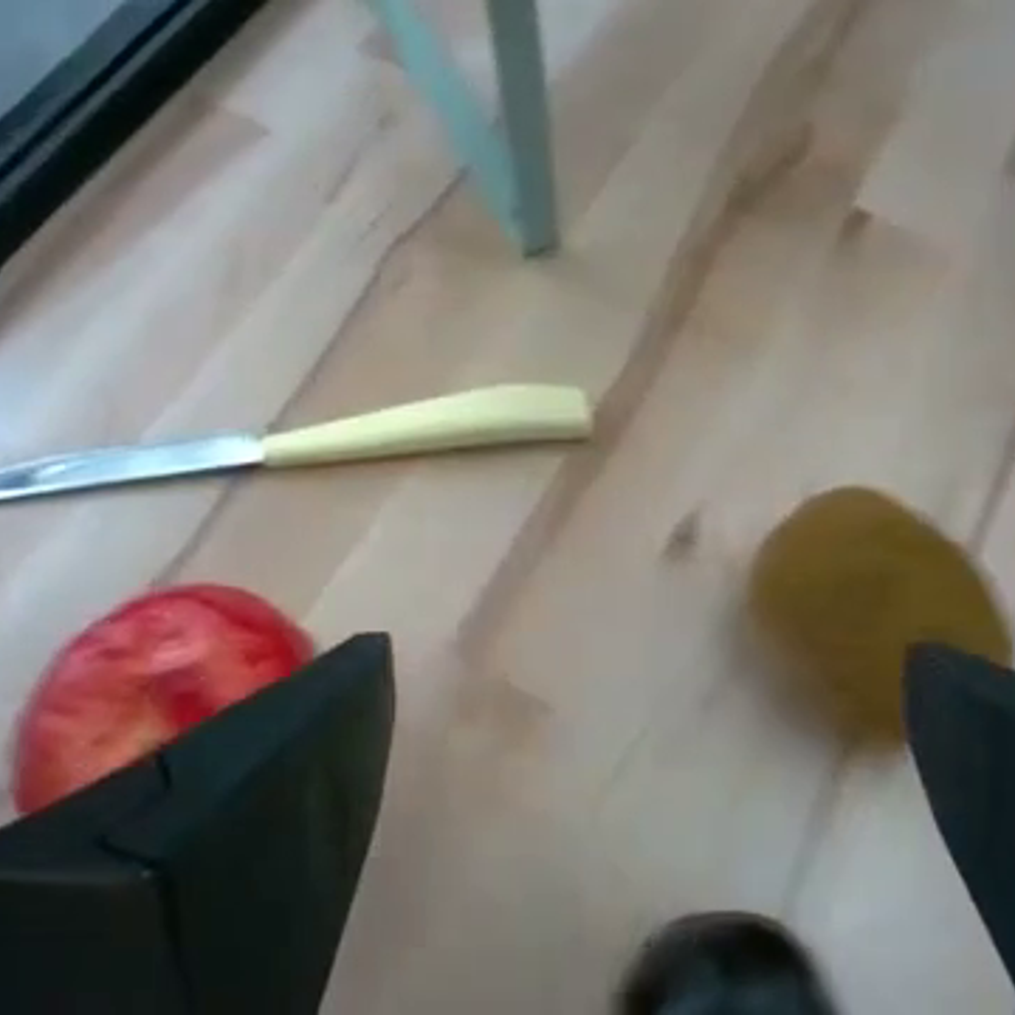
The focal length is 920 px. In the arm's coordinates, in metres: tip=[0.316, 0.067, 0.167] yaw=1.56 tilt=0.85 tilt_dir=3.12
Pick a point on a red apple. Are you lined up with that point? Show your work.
Red apple: at (159, 686)
Going straight down, the gripper lands at: (607, 869)
Gap right in the image ~ -0.103 m
Gap up in the image ~ 0.031 m
Image right, in the arm's axes = (cos(yaw), sin(yaw)) = (cos(1.56), sin(1.56)) = (0.011, 1.000)
Image up, in the arm's axes = (-sin(yaw), cos(yaw)) = (-1.000, 0.011)
Move = gap right * image right + gap up * image up = -0.103 * (0.011, 1.000) + 0.031 * (-1.000, 0.011) = (-0.032, -0.103) m
Goal = tip + move = (0.316, 0.067) + (-0.032, -0.103) = (0.284, -0.036) m
Distance to move = sqrt((-0.032)**2 + (-0.103)**2) = 0.108 m
Lined up (within 0.02 m)? 0.108 >= 0.02, so no
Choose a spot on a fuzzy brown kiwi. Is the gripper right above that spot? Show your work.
Fuzzy brown kiwi: at (872, 599)
Going straight down, the gripper lands at: (607, 869)
Gap right in the image ~ 0.067 m
Gap up in the image ~ 0.058 m
Image right, in the arm's axes = (cos(yaw), sin(yaw)) = (cos(1.56), sin(1.56)) = (0.011, 1.000)
Image up, in the arm's axes = (-sin(yaw), cos(yaw)) = (-1.000, 0.011)
Move = gap right * image right + gap up * image up = 0.067 * (0.011, 1.000) + 0.058 * (-1.000, 0.011) = (-0.057, 0.068) m
Goal = tip + move = (0.316, 0.067) + (-0.057, 0.068) = (0.259, 0.135) m
Distance to move = sqrt((-0.057)**2 + 0.068**2) = 0.089 m
Lined up (within 0.02 m)? 0.089 >= 0.02, so no
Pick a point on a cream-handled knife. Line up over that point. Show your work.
Cream-handled knife: at (272, 446)
Going straight down, the gripper lands at: (607, 869)
Gap right in the image ~ -0.108 m
Gap up in the image ~ 0.131 m
Image right, in the arm's axes = (cos(yaw), sin(yaw)) = (cos(1.56), sin(1.56)) = (0.011, 1.000)
Image up, in the arm's axes = (-sin(yaw), cos(yaw)) = (-1.000, 0.011)
Move = gap right * image right + gap up * image up = -0.108 * (0.011, 1.000) + 0.131 * (-1.000, 0.011) = (-0.132, -0.107) m
Goal = tip + move = (0.316, 0.067) + (-0.132, -0.107) = (0.184, -0.040) m
Distance to move = sqrt((-0.132)**2 + (-0.107)**2) = 0.170 m
Lined up already (within 0.02 m)? 0.170 >= 0.02, so no
